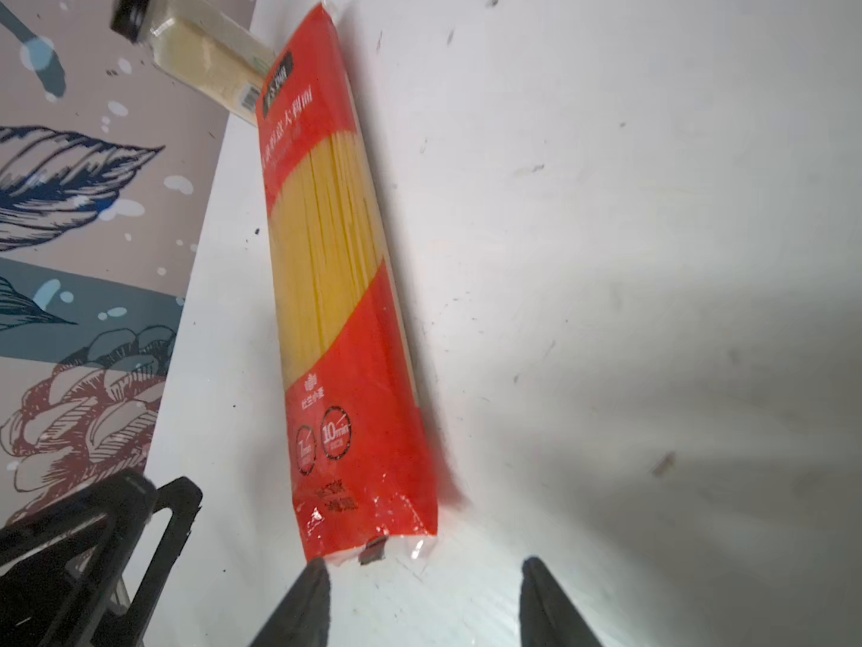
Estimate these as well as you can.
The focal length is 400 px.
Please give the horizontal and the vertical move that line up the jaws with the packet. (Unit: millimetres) left: 39 millimeters, up: 32 millimeters
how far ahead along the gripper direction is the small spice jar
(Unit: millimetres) roughly 265 millimeters
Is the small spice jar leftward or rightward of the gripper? left
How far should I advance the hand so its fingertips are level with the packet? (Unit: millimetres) roughly 120 millimeters
